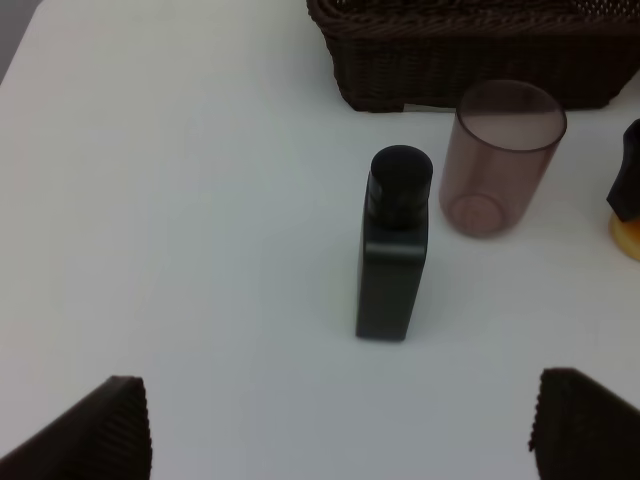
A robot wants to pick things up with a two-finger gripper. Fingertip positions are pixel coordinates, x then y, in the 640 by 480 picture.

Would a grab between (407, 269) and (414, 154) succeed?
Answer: Yes

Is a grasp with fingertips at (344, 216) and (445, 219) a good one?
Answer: Yes

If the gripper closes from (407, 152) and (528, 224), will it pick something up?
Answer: No

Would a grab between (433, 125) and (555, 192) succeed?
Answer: Yes

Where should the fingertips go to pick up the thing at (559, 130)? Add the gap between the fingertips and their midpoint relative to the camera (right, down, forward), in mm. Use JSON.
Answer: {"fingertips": [[435, 128], [569, 166]], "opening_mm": 88, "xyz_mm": [114, -62, 395]}

